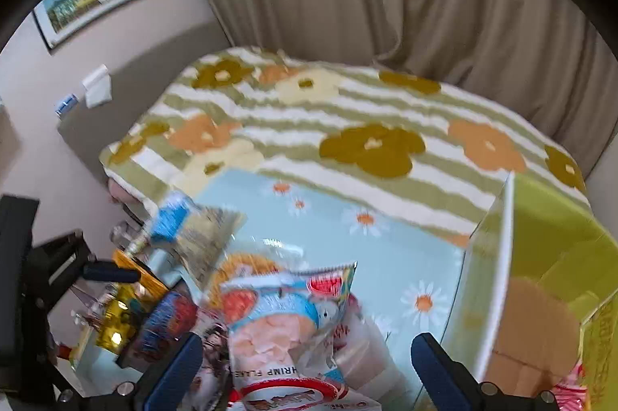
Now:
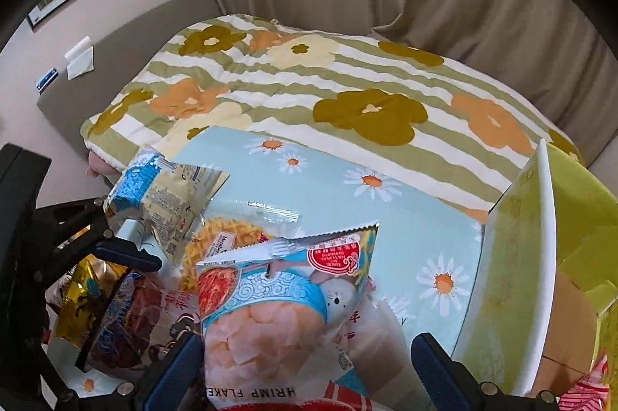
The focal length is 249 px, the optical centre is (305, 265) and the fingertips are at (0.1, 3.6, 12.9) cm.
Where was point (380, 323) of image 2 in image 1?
[365, 335]
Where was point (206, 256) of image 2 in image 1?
[229, 281]
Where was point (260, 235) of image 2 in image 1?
[273, 268]
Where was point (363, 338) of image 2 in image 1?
[351, 346]
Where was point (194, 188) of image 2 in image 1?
[218, 227]
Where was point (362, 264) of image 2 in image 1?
[343, 291]
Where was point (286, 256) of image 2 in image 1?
[291, 284]
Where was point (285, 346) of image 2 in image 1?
[292, 341]
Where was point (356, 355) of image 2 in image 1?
[346, 359]
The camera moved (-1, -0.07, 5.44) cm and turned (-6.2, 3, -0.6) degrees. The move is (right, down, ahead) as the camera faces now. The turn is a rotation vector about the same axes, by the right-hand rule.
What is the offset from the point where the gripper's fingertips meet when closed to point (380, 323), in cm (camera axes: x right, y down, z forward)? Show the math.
Same point in image 1: (365, 335)
Lens distortion: small
With the camera's turn undone = (365, 335) rotated by (6.2, -3, 0.6) degrees = (350, 307)
Parallax in x = 350 - 380 = -30 px
Pixels from centre = 350 - 305 = 45 px
Depth = (focal length * move right - pixels from centre * move ahead) / parallax = (249 * (-1) - 45 * 5.44) / (-30) = (-249 - 244.8) / (-30) = -493.8 / (-30) = 16.5 cm
Right of the camera ~ 5.3 cm
Down from the camera ~ 4.0 cm
From the fingertips = (right, down, depth) - fingertips = (5.3, 4.0, 16.5) - (0.1, 3.6, 12.9) = (5.2, 0.4, 3.6) cm
Between the fingers? no
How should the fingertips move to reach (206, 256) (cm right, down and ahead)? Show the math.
Same point in image 1: (229, 281)
Lens distortion: too large to triangulate
Depth ~ 20.1 cm
Right of the camera ~ -8.5 cm
Down from the camera ~ -0.8 cm
From the fingertips = (right, down, depth) - fingertips = (-8.5, -0.8, 20.1) - (0.1, 3.6, 12.9) = (-8.6, -4.4, 7.2) cm
Between the fingers? no
